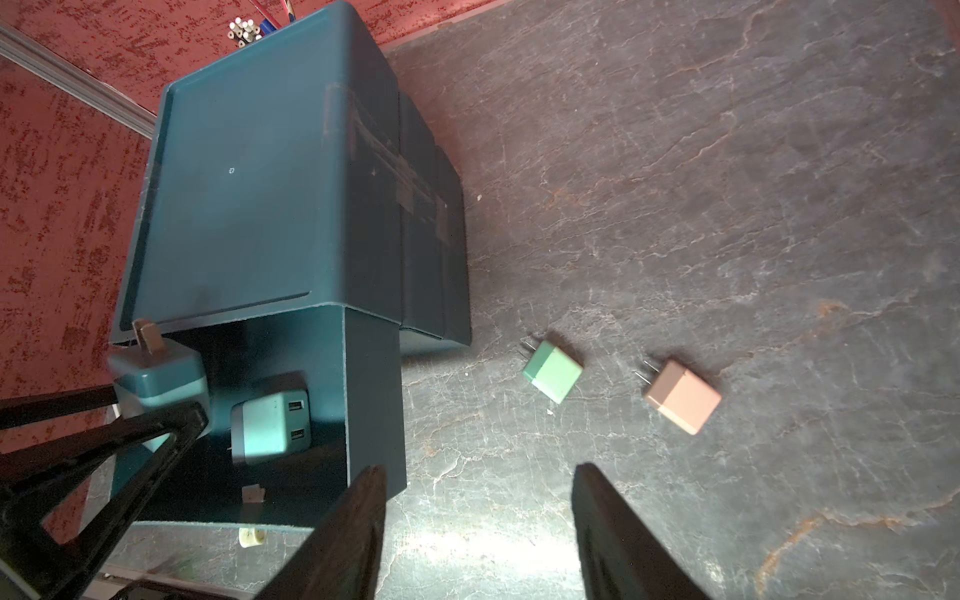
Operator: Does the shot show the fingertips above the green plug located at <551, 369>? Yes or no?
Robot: No
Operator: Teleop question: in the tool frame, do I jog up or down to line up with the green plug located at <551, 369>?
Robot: Down
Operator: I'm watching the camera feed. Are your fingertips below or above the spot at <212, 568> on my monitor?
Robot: Above
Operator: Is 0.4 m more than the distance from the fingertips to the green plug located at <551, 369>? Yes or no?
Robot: Yes
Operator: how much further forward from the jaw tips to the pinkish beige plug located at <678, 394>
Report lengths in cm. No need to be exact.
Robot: Roughly 16 cm
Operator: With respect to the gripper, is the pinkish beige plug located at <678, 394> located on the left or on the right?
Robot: Right
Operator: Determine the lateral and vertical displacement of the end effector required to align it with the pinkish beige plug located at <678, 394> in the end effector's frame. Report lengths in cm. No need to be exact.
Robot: 17 cm to the right / 11 cm down
